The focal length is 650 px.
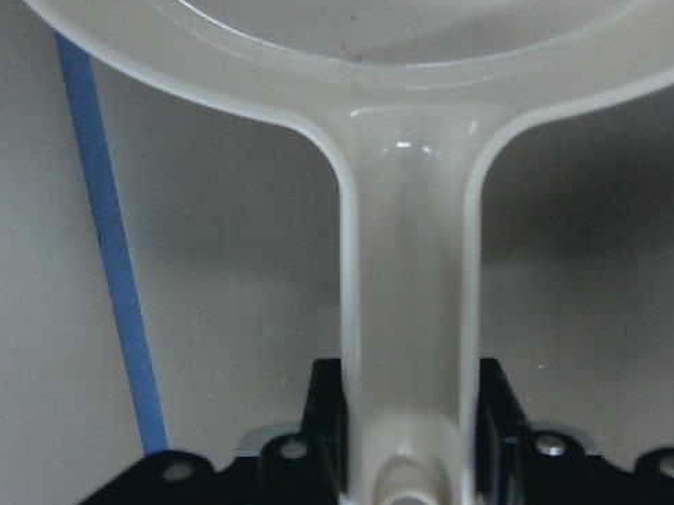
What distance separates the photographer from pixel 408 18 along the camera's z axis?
0.188 metres

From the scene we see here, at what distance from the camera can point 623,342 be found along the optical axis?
0.217 metres

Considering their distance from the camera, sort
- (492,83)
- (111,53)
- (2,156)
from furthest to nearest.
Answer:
1. (2,156)
2. (492,83)
3. (111,53)

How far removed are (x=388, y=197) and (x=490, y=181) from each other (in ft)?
0.216

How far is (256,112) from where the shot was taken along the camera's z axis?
142 millimetres

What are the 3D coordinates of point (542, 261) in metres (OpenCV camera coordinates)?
(0.068, 0.003, 0.211)

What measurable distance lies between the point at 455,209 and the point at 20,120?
0.145 metres

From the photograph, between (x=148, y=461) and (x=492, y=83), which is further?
(x=492, y=83)

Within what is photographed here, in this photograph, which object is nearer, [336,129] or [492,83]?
[336,129]

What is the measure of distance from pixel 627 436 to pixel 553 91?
140 millimetres

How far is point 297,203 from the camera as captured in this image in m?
0.210

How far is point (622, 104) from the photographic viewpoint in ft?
0.637

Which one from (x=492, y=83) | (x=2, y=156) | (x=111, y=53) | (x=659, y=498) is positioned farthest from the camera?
(x=2, y=156)

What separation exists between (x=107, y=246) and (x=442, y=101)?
125 mm

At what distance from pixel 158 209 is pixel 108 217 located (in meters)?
0.017

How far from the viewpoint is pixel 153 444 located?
9.49 inches

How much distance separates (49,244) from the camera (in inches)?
8.65

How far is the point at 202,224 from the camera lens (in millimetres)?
214

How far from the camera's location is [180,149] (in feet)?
0.679

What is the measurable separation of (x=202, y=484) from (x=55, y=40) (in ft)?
0.502

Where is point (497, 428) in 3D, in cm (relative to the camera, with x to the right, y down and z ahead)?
(3.1, 3.4, 12.6)

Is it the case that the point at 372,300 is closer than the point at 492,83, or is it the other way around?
the point at 372,300

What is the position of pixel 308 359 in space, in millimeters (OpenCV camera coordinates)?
(-10, 37, 226)
